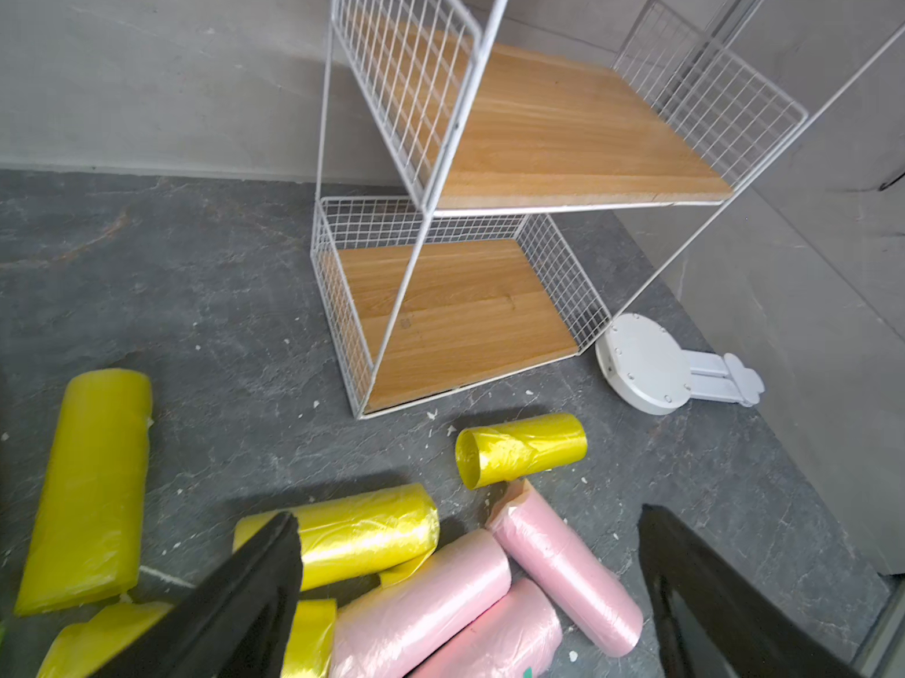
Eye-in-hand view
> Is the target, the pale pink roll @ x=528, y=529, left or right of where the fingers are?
right
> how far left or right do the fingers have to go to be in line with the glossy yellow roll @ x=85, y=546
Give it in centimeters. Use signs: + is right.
-22.5
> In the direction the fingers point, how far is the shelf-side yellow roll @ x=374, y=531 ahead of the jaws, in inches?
4.7
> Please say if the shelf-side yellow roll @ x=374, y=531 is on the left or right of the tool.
left
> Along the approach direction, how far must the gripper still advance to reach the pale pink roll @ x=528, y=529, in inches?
6.1
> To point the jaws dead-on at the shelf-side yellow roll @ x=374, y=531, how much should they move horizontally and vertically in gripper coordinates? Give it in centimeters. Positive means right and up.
[-6.9, -16.6]
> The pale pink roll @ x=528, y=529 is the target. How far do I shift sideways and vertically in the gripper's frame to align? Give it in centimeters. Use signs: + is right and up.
[4.8, -21.2]
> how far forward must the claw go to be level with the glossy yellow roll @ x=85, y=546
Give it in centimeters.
8.3
